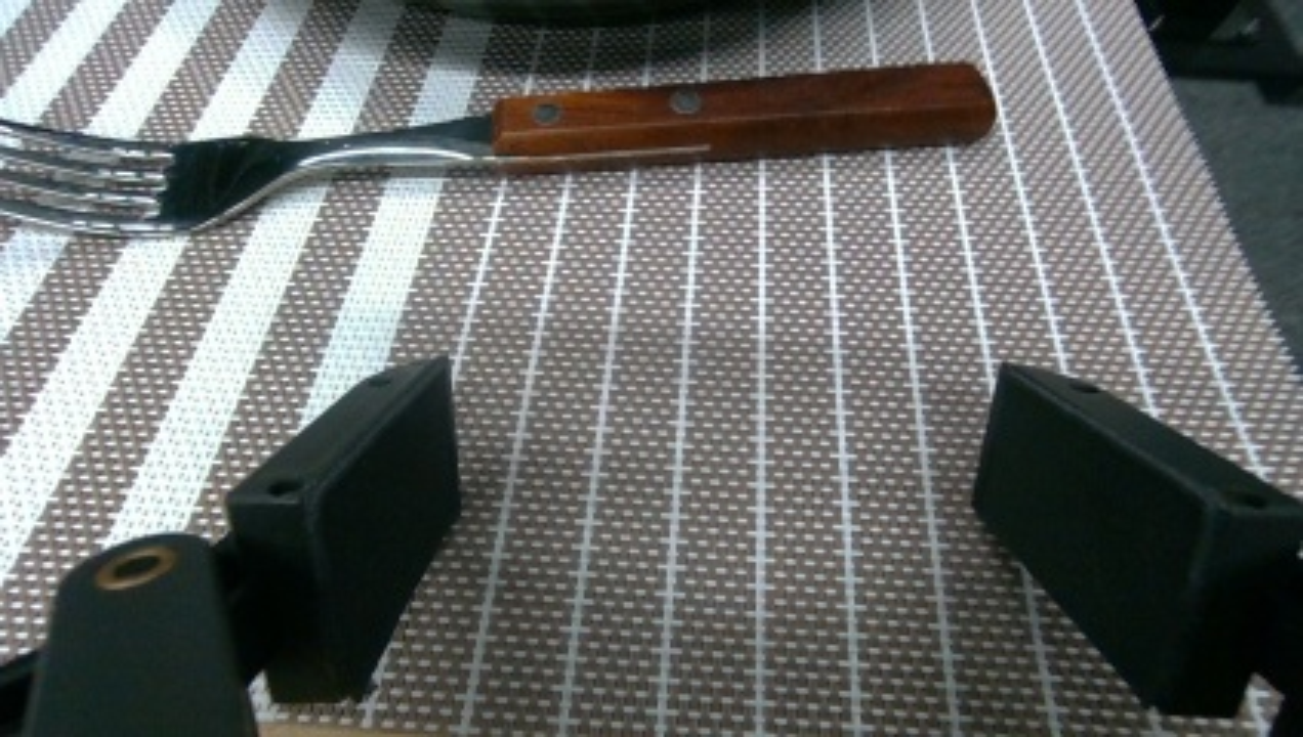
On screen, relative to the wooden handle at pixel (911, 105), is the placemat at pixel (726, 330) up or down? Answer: down
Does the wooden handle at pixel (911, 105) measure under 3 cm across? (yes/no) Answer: yes
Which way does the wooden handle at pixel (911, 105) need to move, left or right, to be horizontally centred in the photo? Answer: left
